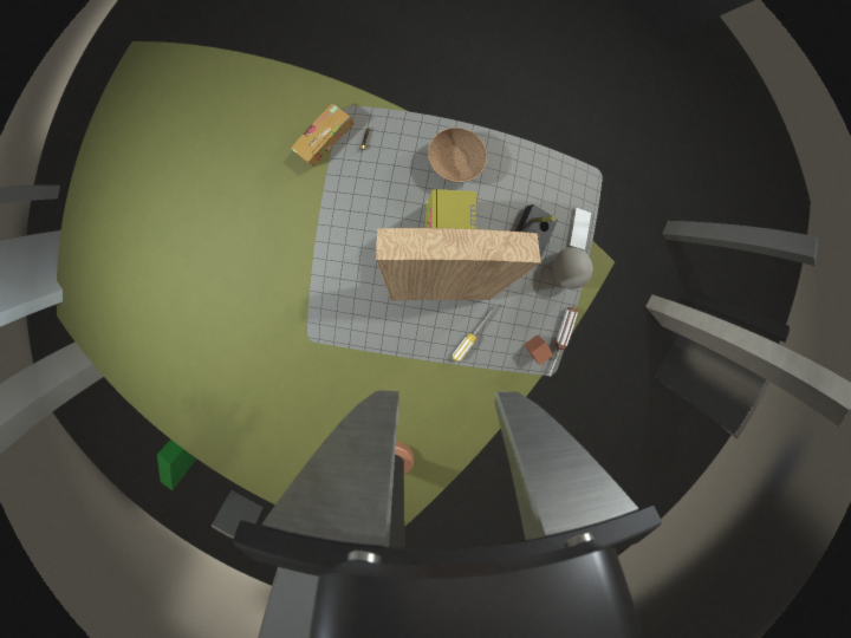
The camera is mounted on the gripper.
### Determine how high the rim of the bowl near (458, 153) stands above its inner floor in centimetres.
approximately 3.2 centimetres

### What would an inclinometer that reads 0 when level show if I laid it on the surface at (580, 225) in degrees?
approximately 1°

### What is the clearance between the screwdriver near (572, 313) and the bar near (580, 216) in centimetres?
approximately 10.4 centimetres

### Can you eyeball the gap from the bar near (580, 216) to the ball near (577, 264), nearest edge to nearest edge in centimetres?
approximately 1.2 centimetres

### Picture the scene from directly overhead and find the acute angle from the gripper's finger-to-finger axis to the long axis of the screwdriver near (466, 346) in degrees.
approximately 58°

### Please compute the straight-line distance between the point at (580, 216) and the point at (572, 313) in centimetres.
approximately 16.7 centimetres

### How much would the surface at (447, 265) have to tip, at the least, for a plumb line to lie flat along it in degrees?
approximately 24°

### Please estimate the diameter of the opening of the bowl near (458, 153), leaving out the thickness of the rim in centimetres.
approximately 8.2 centimetres

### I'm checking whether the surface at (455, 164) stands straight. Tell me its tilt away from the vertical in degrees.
approximately 90°

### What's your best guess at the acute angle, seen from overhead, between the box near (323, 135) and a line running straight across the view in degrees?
approximately 47°

